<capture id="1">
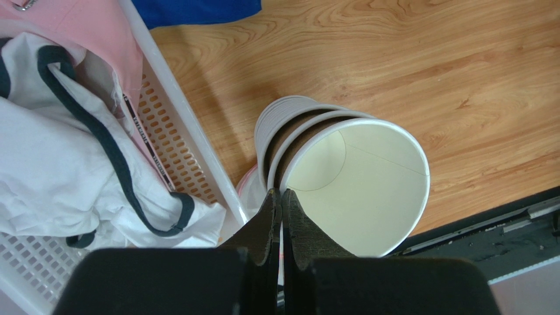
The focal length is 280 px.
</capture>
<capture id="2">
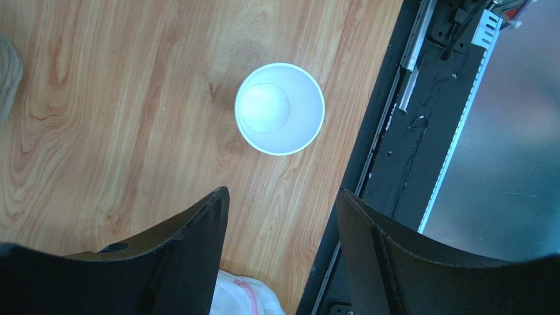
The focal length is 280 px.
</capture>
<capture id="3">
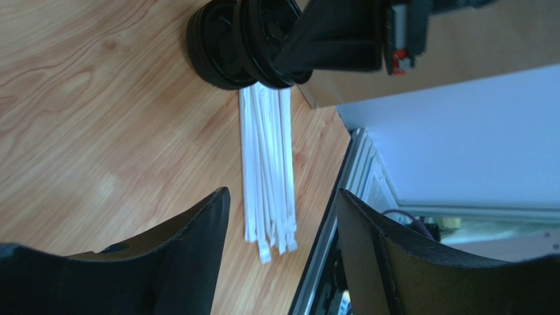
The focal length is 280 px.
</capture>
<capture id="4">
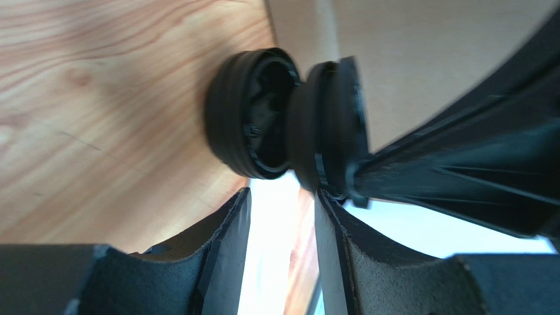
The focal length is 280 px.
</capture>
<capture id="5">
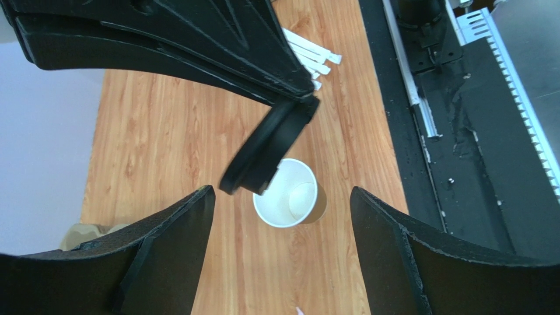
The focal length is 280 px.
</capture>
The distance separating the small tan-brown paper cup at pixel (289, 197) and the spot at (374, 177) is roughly 13 cm.
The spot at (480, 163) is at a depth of 36 cm.
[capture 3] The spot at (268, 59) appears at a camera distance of 23 cm.
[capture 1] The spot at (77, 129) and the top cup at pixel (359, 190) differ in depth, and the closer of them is the top cup at pixel (359, 190).
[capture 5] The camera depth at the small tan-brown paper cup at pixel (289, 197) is 45 cm.
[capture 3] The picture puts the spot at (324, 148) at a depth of 50 cm.
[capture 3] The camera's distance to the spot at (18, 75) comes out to 19 cm.
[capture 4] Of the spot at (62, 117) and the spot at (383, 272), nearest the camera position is the spot at (383, 272).
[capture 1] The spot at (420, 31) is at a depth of 39 cm.
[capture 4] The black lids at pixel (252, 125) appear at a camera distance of 17 cm.
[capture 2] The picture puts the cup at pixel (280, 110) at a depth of 36 cm.
